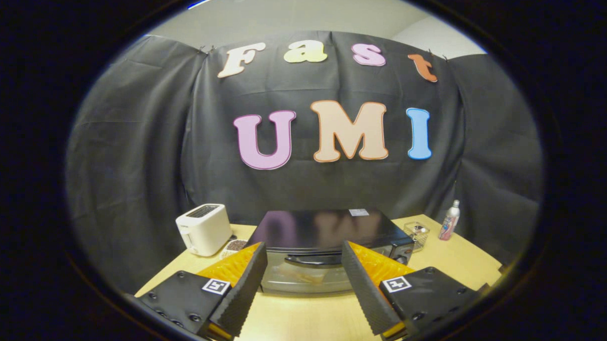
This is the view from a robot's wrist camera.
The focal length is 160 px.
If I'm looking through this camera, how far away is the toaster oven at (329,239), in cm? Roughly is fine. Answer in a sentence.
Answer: Relative to the camera, the toaster oven at (329,239) sits at a depth of 29 centimetres.
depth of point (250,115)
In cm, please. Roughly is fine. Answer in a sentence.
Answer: Seen from the camera, point (250,115) lies at a depth of 74 centimetres.
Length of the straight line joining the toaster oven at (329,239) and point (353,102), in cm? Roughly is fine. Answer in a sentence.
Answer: The distance from the toaster oven at (329,239) to point (353,102) is 70 centimetres.
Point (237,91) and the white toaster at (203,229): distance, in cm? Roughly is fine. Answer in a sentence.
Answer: The distance from point (237,91) to the white toaster at (203,229) is 77 centimetres.
